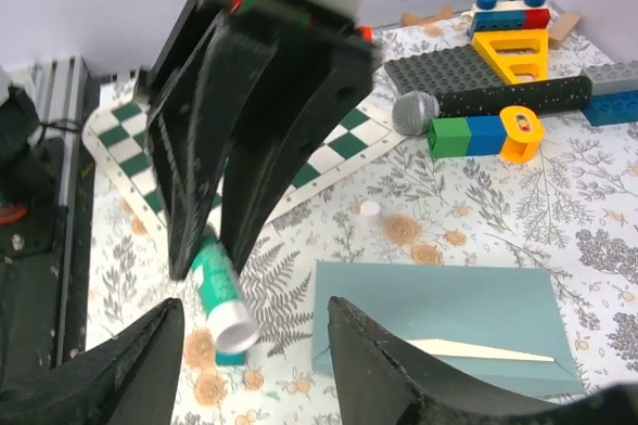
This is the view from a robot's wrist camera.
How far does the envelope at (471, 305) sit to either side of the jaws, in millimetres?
200 mm right, roughly.
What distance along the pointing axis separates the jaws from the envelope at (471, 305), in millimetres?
159 mm from the fingertips.
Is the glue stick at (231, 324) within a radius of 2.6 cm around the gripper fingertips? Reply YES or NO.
NO
